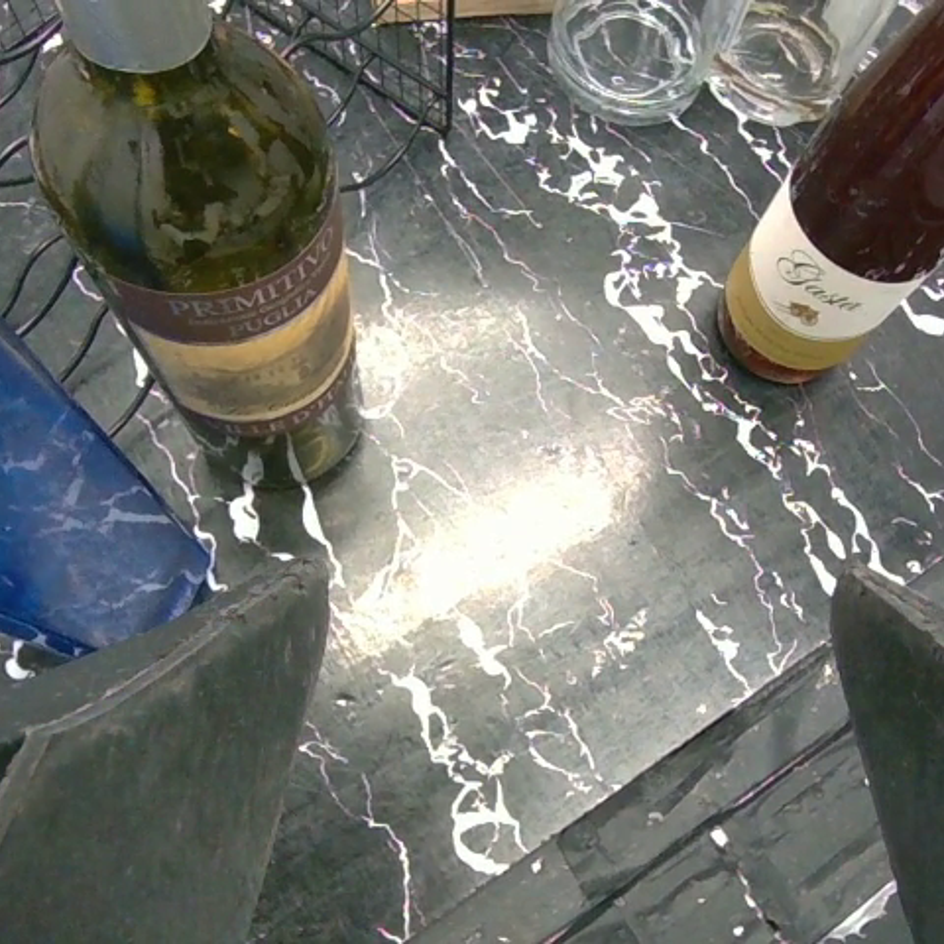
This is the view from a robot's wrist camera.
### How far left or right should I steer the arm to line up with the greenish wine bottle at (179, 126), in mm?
93 mm to the left, roughly.

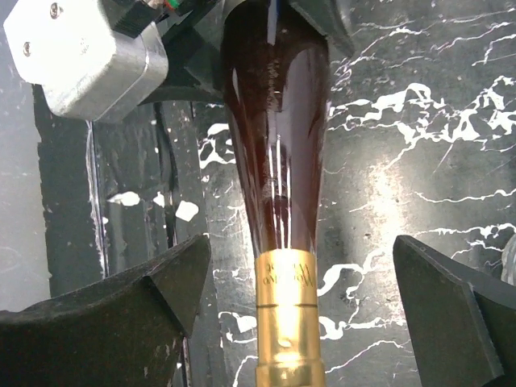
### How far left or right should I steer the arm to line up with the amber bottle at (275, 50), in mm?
13 mm to the left, roughly.

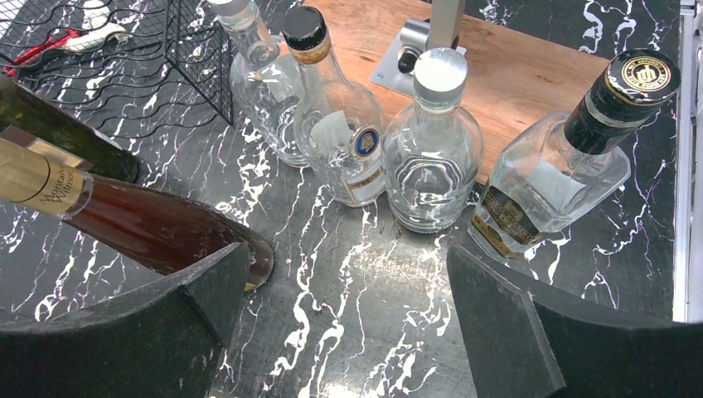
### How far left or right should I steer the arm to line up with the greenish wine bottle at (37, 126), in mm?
331 mm to the left, roughly.

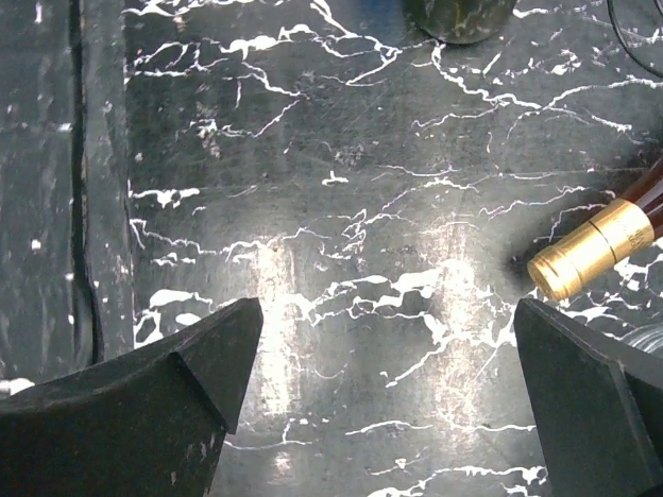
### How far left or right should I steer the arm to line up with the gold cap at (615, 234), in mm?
120 mm to the right, roughly.

